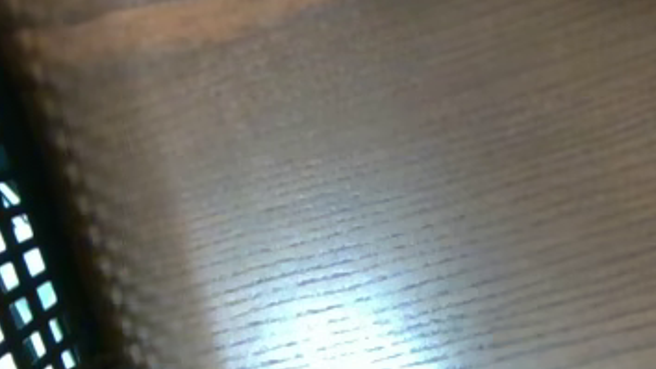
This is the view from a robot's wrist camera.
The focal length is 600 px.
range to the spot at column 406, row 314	8.8 in.
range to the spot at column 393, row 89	8.2 in.
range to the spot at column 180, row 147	8.9 in.
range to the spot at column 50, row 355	8.4 in.
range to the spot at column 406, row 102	8.2 in.
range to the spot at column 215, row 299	9.3 in.
